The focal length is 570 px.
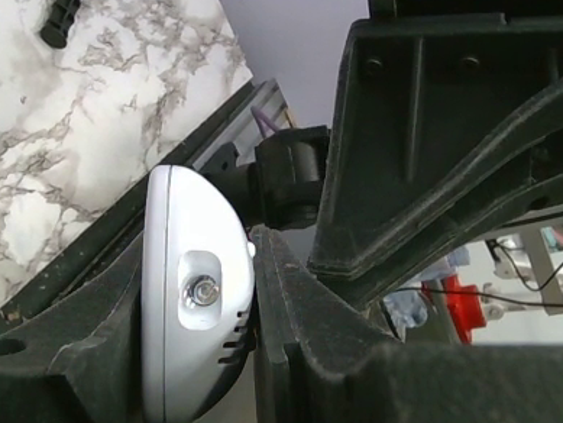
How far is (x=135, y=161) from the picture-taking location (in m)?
0.503

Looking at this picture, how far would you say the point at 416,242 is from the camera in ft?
0.587

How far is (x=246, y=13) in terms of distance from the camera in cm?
77.2

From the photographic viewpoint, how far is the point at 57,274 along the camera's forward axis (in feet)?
1.297

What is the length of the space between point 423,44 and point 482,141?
0.036m

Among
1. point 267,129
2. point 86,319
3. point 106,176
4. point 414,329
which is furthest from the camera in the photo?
point 414,329

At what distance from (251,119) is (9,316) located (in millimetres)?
437

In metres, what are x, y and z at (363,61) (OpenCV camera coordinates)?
(0.027, -0.049, 0.183)

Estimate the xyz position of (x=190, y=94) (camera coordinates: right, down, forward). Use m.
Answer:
(-0.101, -0.129, 0.616)

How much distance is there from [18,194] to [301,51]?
50.3 centimetres

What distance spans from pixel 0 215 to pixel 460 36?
1.014 ft

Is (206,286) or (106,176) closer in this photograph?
(206,286)

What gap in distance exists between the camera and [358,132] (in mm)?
177

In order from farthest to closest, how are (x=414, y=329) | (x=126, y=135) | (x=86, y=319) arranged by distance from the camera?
(x=414, y=329)
(x=126, y=135)
(x=86, y=319)

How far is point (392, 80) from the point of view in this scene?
18.4 centimetres

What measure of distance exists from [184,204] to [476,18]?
4.84 inches

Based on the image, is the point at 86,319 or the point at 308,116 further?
the point at 308,116

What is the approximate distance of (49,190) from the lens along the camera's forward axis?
40.4 centimetres

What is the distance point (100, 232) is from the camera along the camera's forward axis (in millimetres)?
444

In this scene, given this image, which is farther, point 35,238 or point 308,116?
point 308,116

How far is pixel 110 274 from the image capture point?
109 mm

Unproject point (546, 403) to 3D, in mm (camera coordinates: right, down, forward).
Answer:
(15, 11, 34)

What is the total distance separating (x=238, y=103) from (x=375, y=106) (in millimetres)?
556
